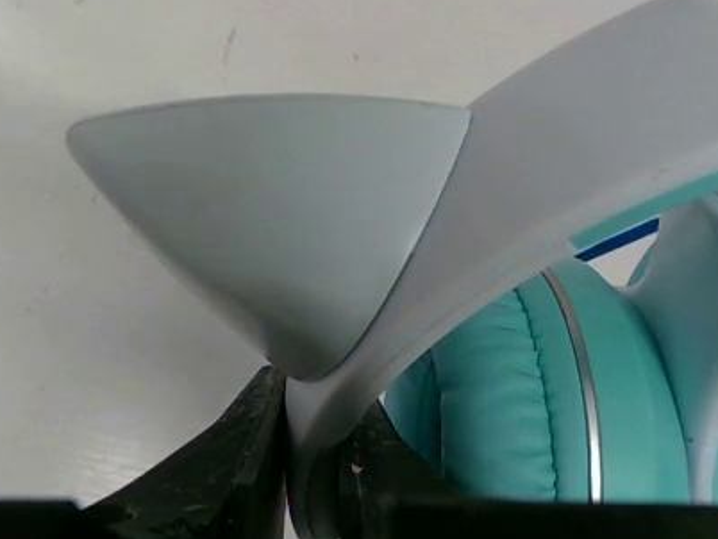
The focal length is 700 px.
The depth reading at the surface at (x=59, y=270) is thirty-one centimetres.
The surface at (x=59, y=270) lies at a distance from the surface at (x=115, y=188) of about twenty-four centimetres.
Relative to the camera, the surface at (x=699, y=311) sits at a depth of ten centimetres.
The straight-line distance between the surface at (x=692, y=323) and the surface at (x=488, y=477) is four centimetres.
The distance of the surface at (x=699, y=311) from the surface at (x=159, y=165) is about eight centimetres.
